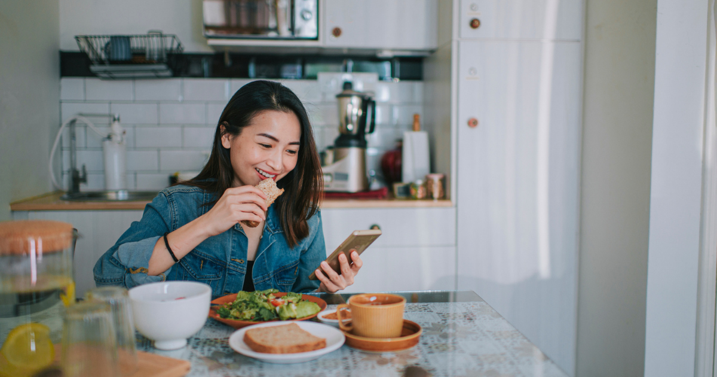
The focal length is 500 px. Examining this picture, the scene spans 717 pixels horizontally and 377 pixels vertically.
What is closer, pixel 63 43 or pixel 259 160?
pixel 259 160

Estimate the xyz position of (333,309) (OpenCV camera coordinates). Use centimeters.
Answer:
(-5, 24, 99)

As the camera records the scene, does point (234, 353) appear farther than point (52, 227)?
Yes

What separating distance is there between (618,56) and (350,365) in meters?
1.91

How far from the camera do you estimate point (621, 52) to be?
2.06 metres

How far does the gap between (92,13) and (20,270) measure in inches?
98.7

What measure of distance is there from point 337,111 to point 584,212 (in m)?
1.38

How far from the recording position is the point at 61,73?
2.70m

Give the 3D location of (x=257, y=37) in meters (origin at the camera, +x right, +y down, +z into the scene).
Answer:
(-0.49, -0.74, 2.43)

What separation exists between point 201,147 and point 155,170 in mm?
282

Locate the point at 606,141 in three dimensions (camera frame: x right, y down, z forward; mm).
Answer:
(1081, -205, 2178)

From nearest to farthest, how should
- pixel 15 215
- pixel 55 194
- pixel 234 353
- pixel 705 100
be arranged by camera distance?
pixel 234 353 → pixel 705 100 → pixel 15 215 → pixel 55 194

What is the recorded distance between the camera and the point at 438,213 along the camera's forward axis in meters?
2.35

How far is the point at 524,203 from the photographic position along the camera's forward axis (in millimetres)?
2371

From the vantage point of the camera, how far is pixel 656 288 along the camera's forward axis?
1850 millimetres

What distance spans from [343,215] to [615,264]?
118cm

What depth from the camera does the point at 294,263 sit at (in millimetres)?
1451

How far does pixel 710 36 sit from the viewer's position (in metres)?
1.81

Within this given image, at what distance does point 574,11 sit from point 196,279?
2055 millimetres

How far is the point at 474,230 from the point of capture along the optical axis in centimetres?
237

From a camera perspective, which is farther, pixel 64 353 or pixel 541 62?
pixel 541 62

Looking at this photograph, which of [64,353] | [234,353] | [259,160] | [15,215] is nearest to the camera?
[64,353]

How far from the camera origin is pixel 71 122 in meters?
2.70
